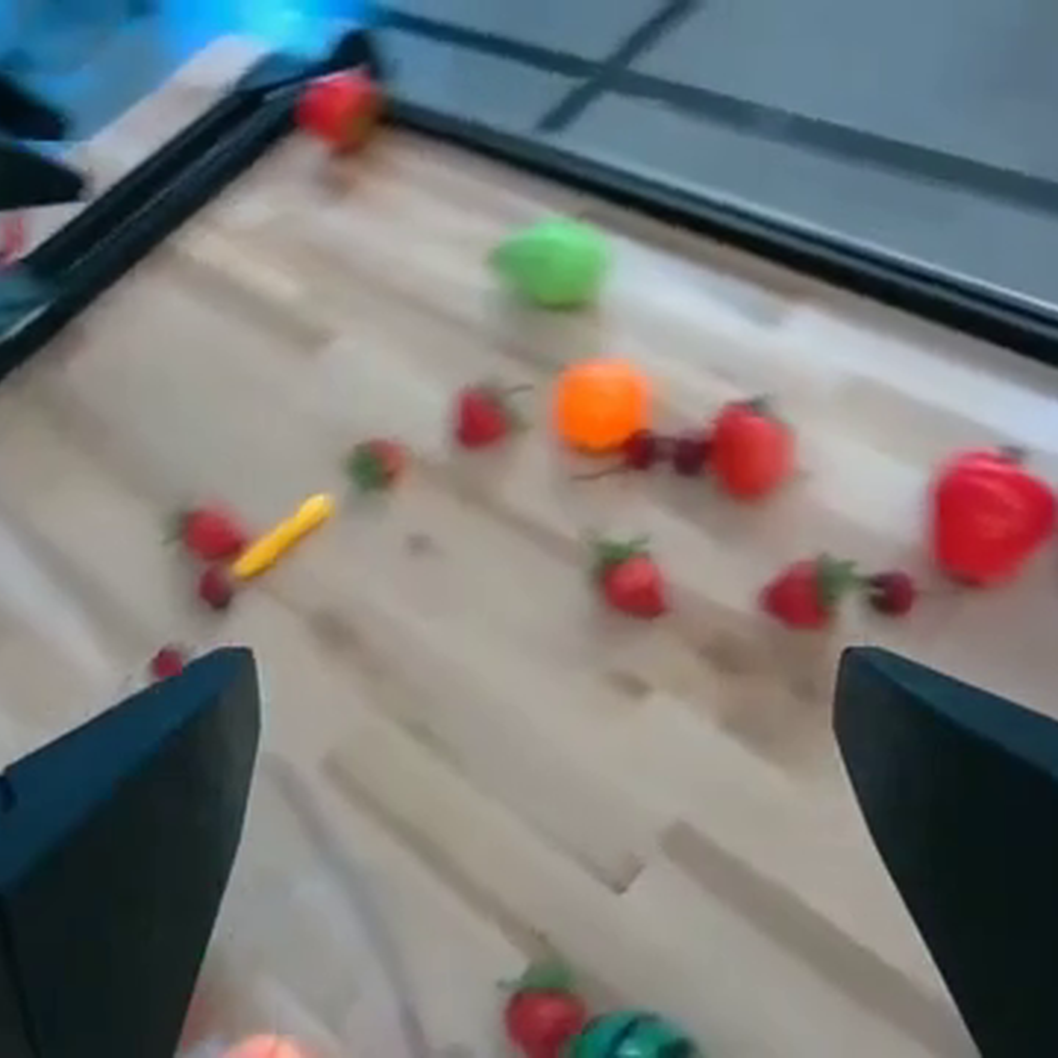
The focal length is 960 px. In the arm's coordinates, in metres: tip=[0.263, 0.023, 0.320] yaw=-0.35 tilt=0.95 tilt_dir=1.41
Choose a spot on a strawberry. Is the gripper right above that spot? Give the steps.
Strawberry: at (803, 592)
Where the gripper would land: (725, 1007)
Gap right in the image ≈ 0.058 m
Gap up in the image ≈ 0.172 m
Image right, in the arm's axes = (cos(yaw), sin(yaw)) = (cos(-0.35), sin(-0.35)) = (0.939, -0.343)
Image up, in the arm's axes = (-sin(yaw), cos(yaw)) = (0.343, 0.939)
Move = gap right × image right + gap up × image up = 0.058 × (0.939, -0.343) + 0.172 × (0.343, 0.939) = (0.113, 0.142) m
Goal = tip + move = (0.263, 0.023) + (0.113, 0.142) = (0.376, 0.165) m
Distance to move = √(0.113² + 0.142²) = 0.181 m
Lined up (within 0.02 m)? 0.181 ≥ 0.02, so no
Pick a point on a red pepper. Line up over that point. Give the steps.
Red pepper: at (994, 501)
Where the gripper would land: (725, 1007)
Gap right in the image ≈ 0.145 m
Gap up in the image ≈ 0.197 m
Image right, in the arm's axes = (cos(yaw), sin(yaw)) = (cos(-0.35), sin(-0.35)) = (0.939, -0.343)
Image up, in the arm's axes = (-sin(yaw), cos(yaw)) = (0.343, 0.939)
Move = gap right × image right + gap up × image up = 0.145 × (0.939, -0.343) + 0.197 × (0.343, 0.939) = (0.204, 0.135) m
Goal = tip + move = (0.263, 0.023) + (0.204, 0.135) = (0.467, 0.158) m
Distance to move = √(0.204² + 0.135²) = 0.245 m
Already lined up (within 0.02 m)? 0.245 ≥ 0.02, so no
